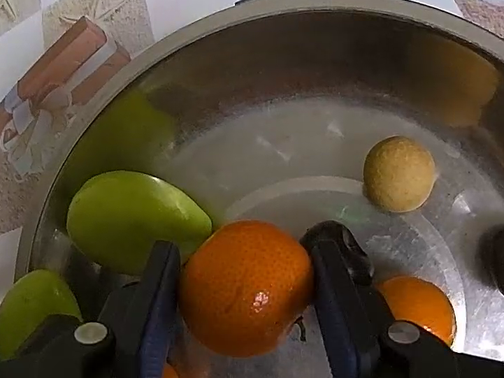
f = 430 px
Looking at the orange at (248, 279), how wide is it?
I'd say 0.033 m.
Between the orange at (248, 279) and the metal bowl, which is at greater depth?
the metal bowl
